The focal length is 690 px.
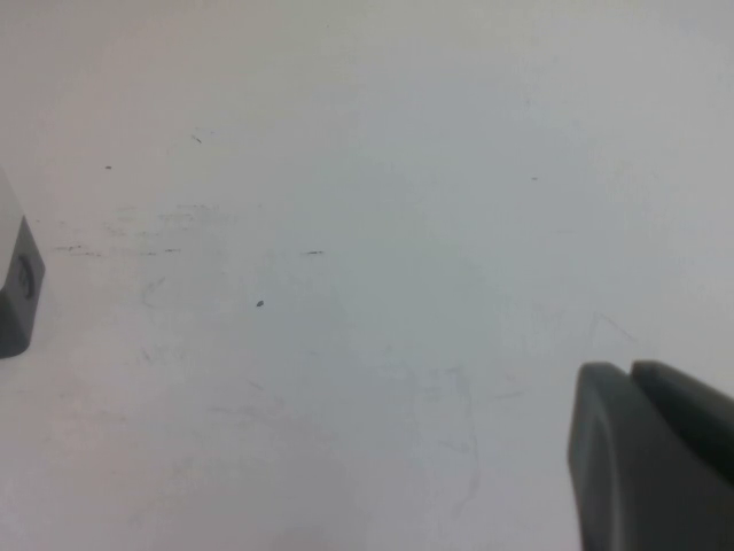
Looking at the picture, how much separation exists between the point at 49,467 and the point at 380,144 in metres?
0.267

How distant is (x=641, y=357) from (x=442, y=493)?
0.355 ft

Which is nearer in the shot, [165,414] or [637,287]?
[165,414]

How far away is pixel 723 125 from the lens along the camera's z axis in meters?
0.431

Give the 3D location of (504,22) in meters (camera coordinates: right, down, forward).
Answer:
(0.120, -0.214, 0.572)

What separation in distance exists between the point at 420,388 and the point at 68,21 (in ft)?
1.664

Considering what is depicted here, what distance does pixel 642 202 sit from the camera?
37.6cm

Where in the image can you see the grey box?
(14, 288)

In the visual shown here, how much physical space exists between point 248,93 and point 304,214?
0.512 feet

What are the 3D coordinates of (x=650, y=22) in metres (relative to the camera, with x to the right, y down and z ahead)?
(0.233, -0.208, 0.555)

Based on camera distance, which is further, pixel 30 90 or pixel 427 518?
pixel 30 90

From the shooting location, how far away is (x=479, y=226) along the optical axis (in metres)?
0.368

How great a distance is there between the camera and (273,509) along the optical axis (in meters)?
0.248

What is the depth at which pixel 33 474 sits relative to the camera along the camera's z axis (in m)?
0.265

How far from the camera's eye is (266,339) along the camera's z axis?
0.312 meters

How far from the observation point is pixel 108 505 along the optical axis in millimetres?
253

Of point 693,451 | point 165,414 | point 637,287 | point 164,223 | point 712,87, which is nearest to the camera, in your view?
point 693,451

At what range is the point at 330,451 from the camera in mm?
266
